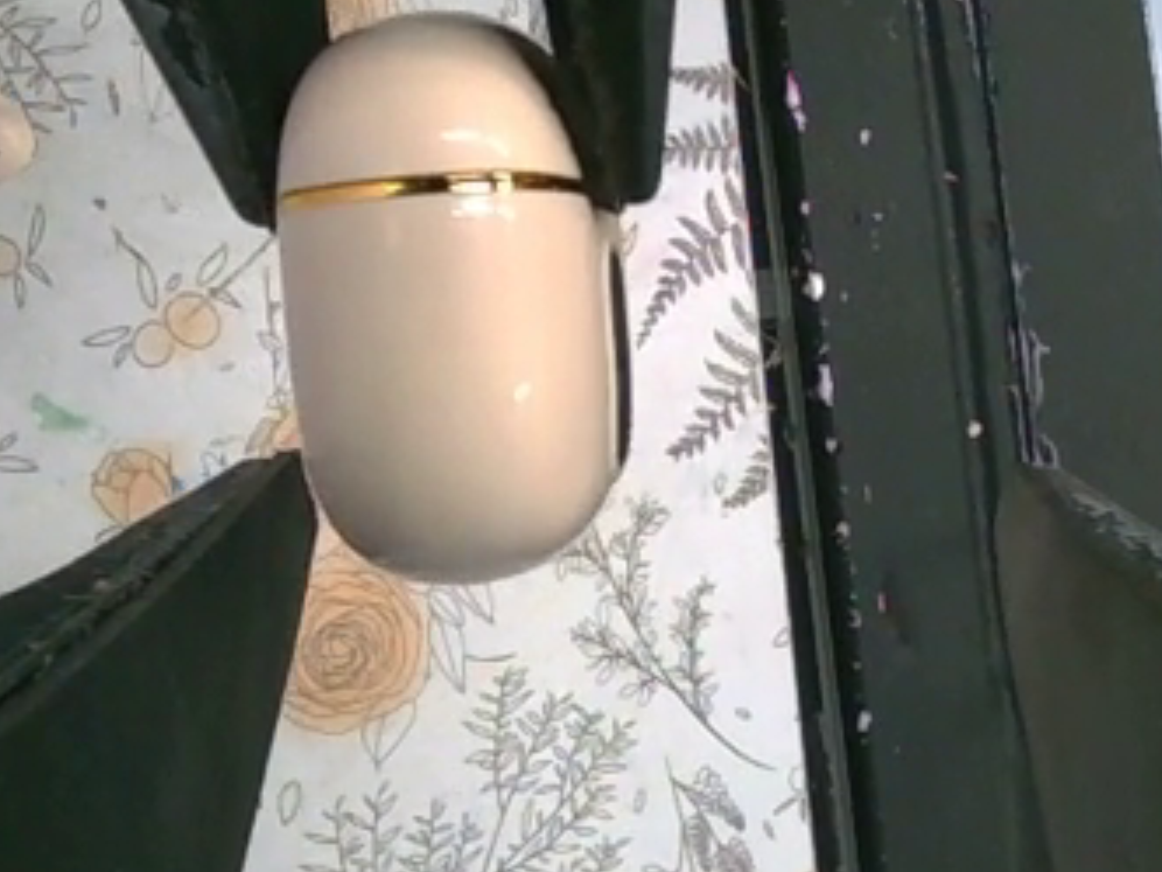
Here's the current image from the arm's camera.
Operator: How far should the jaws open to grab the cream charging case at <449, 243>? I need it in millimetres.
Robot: 25
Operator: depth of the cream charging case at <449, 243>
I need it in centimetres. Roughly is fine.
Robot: 10
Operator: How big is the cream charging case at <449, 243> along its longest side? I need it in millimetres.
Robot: 41
